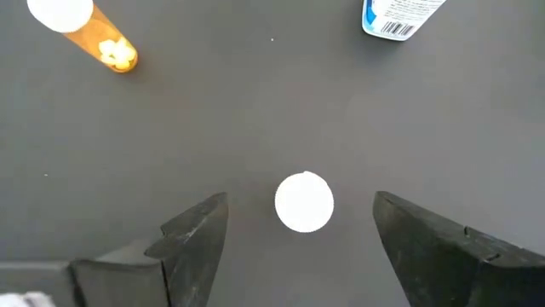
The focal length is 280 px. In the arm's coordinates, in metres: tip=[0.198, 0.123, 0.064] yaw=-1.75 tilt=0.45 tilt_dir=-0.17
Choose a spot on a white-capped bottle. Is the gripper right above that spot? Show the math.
White-capped bottle: pixel (304, 202)
Going straight down, the gripper lands at: (296, 198)
Offset right in the picture ≈ 0.003 m
Offset up in the picture ≈ -0.001 m
Picture right, in the arm's axes = (cos(yaw), sin(yaw)) = (cos(-1.75), sin(-1.75)) = (-0.178, -0.984)
Picture up, in the arm's axes = (-sin(yaw), cos(yaw)) = (0.984, -0.178)
Move = offset right * picture right + offset up * picture up = 0.003 * (-0.178, -0.984) + (-0.001) * (0.984, -0.178) = (-0.002, -0.003) m
New position = tip + move = (0.198, 0.123) + (-0.002, -0.003) = (0.196, 0.120) m
Length of the move = sqrt((-0.002)^2 + (-0.003)^2) = 0.004 m
Lined up (within 0.02 m)? 0.004 < 0.02, so yes
